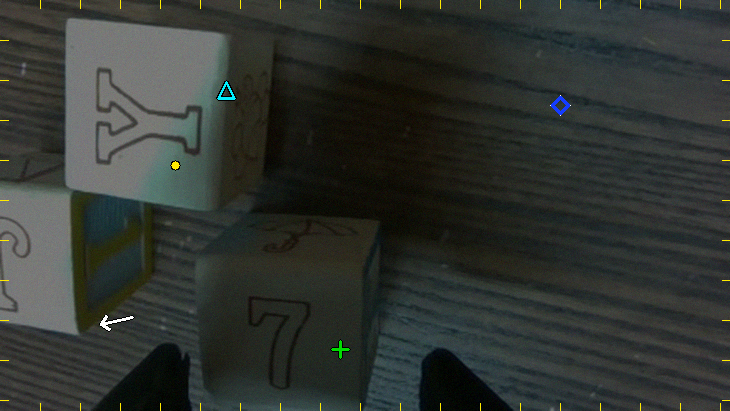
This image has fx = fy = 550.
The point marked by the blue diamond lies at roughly 11.0 centimetres from the camera.
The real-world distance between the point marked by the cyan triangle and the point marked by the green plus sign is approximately 4.8 centimetres.
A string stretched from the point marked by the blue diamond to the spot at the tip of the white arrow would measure 12.1 centimetres.
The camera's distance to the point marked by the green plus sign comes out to 9.5 centimetres.
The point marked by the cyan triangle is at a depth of 8.9 centimetres.
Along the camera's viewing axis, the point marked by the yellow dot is 9.1 centimetres out.
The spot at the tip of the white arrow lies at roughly 13.7 centimetres from the camera.
